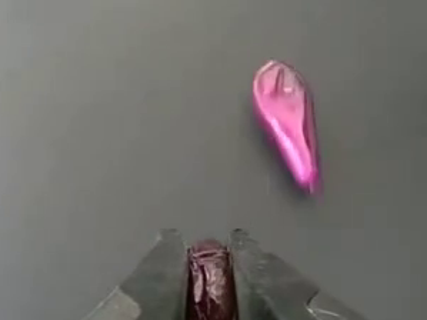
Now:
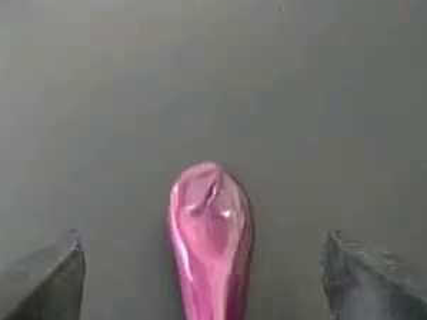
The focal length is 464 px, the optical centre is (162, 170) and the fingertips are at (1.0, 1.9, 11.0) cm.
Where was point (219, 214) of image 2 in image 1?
[285, 91]
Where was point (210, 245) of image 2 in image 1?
[286, 110]
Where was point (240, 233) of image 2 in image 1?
[303, 99]
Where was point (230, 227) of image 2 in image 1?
[295, 97]
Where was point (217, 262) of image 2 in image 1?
[293, 119]
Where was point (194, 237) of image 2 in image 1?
[280, 111]
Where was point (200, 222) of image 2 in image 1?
[276, 99]
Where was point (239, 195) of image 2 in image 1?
[296, 76]
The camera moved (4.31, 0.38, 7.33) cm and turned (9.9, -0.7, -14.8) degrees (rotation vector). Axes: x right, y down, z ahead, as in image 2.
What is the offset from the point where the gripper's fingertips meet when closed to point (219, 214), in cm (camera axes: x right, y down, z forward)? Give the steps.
Same point in image 1: (285, 91)
Lens distortion: small
Corrected for the turn = (285, 91) rotated by (-9.9, 0.7, 14.8) degrees = (296, 205)
Disparity in x = 296 - 219 = 77 px
Pixels from centre = 296 - 162 = 134 px
Depth = (focal length × move right - pixels from centre × move ahead) / disparity = (464 × 4.31 - 134 × 7.33) / 77 = (1999.84 - 982.22) / 77 = 1017.62 / 77 = 13.2 cm
Right of the camera = (x - centre x) × depth / focal length = (219 - 162) × 13.2 / 464 = 1.6 cm
Down from the camera = (y - centre y) × depth / focal length = (214 - 170) × 13.2 / 464 = 1.3 cm
Offset = (right, down, depth) - fingertips = (1.6, 1.3, 13.2) - (1.0, 1.9, 11.0) = (0.6, -0.6, 2.2) cm
Would the fingertips close on that exact spot? no
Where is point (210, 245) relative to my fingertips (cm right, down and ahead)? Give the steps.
Same point in image 1: (286, 110)
Lens distortion: small
Corrected for the turn = (286, 110) rotated by (-9.9, 0.7, 14.8) degrees = (293, 224)
Disparity in x = 293 - 210 = 83 px
Pixels from centre = 293 - 162 = 131 px
Depth = (focal length × move right - pixels from centre × move ahead) / disparity = (464 × 4.31 - 131 × 7.33) / 83 = (1999.84 - 960.23) / 83 = 1039.61 / 83 = 12.5 cm
Right of the camera = (x - centre x) × depth / focal length = (210 - 162) × 12.5 / 464 = 1.3 cm
Down from the camera = (y - centre y) × depth / focal length = (245 - 170) × 12.5 / 464 = 2.0 cm
Offset = (right, down, depth) - fingertips = (1.3, 2.0, 12.5) - (1.0, 1.9, 11.0) = (0.3, 0.1, 1.5) cm
Would the fingertips close on that exact spot? maybe
